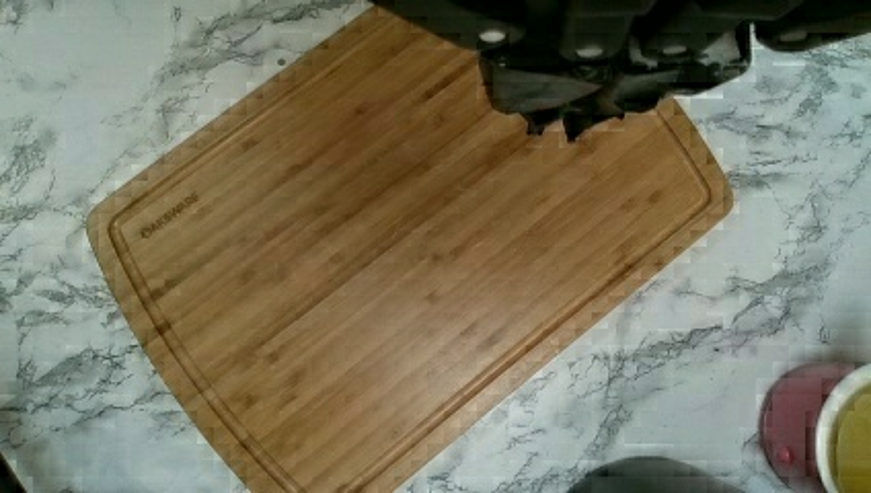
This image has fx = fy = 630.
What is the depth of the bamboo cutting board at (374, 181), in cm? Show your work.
True span ≈ 29.3 cm
Opposite edges: (289, 68), (523, 380)
Span in the image = √((523 - 289)² + (380 - 68)²) = 390 px
Depth = focal length × true span / span in the image = 630 × 29.3 / 390 = 47.3 cm
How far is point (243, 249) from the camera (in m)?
0.464
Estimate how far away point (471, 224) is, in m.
0.467
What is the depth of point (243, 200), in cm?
47.1
